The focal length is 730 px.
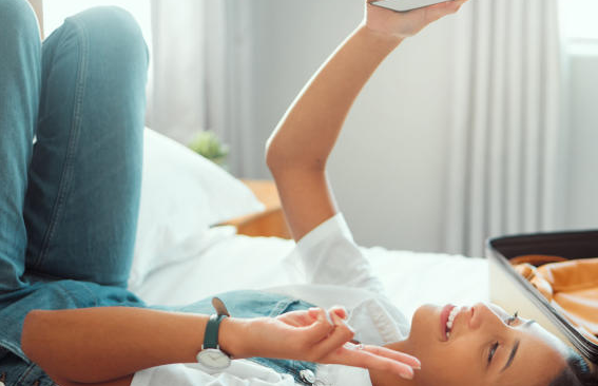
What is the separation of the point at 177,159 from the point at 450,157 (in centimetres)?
129

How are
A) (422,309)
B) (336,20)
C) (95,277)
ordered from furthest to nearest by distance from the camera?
(336,20) → (95,277) → (422,309)

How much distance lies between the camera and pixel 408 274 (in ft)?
5.37

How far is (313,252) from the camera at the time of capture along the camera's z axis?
1.23m

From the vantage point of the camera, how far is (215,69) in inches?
111

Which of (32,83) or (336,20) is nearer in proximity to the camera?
(32,83)

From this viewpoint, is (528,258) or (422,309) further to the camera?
(528,258)

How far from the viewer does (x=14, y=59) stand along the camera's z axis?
1.14 metres

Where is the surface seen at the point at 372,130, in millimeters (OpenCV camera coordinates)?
(300, -252, 2930)

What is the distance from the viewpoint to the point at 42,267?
122 cm

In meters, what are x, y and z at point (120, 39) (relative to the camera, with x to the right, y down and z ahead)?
(-0.30, -0.26, 1.30)

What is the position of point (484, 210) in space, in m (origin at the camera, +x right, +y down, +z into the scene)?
(0.73, 0.07, 2.78)

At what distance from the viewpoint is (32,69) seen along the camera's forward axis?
118cm

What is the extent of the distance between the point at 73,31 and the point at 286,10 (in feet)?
5.90

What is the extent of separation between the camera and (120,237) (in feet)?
4.08

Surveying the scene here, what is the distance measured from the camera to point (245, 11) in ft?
9.69

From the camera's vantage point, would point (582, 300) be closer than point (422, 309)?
No

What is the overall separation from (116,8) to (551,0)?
5.74 ft

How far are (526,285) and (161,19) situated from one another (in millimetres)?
1805

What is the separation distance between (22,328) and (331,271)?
19.4 inches

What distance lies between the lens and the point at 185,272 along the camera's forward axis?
5.43 ft

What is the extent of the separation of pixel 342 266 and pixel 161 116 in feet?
5.25

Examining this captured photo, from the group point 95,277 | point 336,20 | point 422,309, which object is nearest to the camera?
point 422,309
